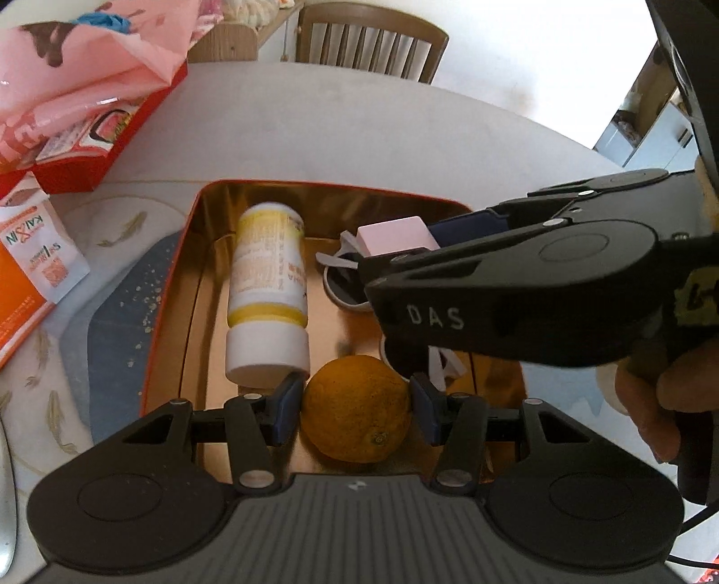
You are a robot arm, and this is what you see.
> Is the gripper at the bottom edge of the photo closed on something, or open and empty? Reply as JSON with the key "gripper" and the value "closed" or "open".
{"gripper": "closed"}
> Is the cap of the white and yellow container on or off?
The cap is on.
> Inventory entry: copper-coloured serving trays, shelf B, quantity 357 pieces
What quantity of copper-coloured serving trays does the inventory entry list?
The entry lists 357 pieces.
> How much more depth does the spot @ column 341, row 281 have than the orange @ column 357, row 407 (millimeters)? No need to be exact. Number only.
99
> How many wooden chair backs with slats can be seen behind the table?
There is one wooden chair back.
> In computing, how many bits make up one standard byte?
One standard byte is made up of eight bits.
